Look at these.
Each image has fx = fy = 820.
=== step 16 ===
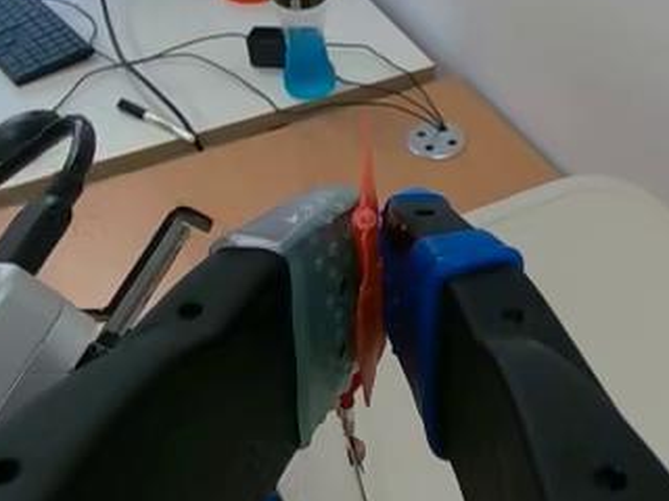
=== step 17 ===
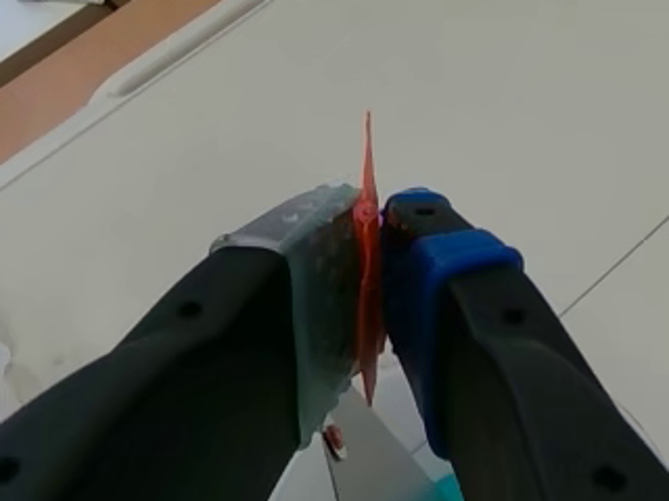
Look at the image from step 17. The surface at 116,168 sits 41.2 centimetres from the camera.
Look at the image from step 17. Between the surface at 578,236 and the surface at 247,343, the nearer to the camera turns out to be the surface at 247,343.
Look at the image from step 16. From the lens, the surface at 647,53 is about 74.6 centimetres away.
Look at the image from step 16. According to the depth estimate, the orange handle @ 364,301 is 12.6 centimetres from the camera.
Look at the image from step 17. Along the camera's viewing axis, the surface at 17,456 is 7.1 centimetres out.
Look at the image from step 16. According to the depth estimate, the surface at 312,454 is 48.1 centimetres from the camera.
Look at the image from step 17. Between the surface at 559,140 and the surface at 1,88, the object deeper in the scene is the surface at 1,88.
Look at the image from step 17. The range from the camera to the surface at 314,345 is 11.3 centimetres.
